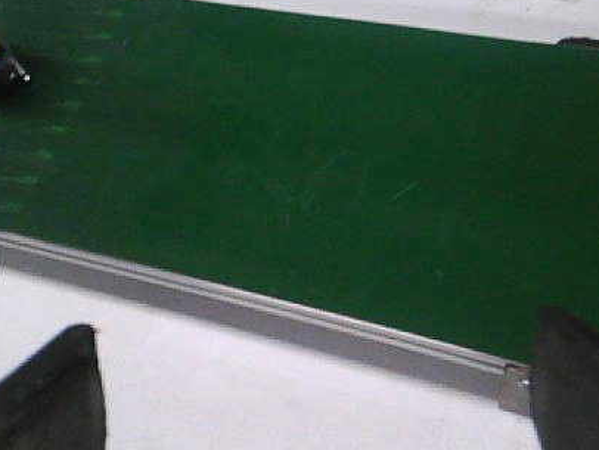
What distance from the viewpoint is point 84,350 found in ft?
0.361

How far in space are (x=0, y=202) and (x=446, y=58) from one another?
0.720ft

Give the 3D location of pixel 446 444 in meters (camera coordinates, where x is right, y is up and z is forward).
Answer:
(0.066, -0.098, 0.333)

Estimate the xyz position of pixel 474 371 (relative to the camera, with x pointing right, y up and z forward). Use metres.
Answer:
(0.078, -0.065, 0.329)

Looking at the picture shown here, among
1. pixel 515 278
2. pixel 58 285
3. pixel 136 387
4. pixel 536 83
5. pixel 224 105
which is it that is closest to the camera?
pixel 515 278

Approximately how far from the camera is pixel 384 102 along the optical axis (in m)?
0.329

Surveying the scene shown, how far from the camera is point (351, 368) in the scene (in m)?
0.354

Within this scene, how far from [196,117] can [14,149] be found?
0.304ft

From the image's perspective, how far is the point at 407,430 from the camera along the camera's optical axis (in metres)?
0.338

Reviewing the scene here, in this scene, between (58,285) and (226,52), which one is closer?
(226,52)

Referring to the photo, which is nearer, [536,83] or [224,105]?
[536,83]

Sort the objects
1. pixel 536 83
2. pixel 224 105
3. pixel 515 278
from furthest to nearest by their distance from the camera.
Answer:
pixel 224 105 > pixel 536 83 > pixel 515 278

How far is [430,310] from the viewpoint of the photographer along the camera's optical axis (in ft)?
0.940

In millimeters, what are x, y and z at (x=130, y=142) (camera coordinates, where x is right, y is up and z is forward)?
(-81, 40, 346)

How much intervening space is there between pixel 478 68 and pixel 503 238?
84mm

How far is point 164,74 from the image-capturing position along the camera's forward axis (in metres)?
0.359

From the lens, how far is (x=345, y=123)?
328 millimetres

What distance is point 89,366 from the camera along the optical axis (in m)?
0.113

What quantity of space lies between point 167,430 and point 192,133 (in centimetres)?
14.3

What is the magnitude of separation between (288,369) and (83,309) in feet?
0.387

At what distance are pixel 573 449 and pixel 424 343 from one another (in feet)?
0.591

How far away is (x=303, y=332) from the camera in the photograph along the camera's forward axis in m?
0.364

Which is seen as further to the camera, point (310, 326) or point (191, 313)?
point (191, 313)
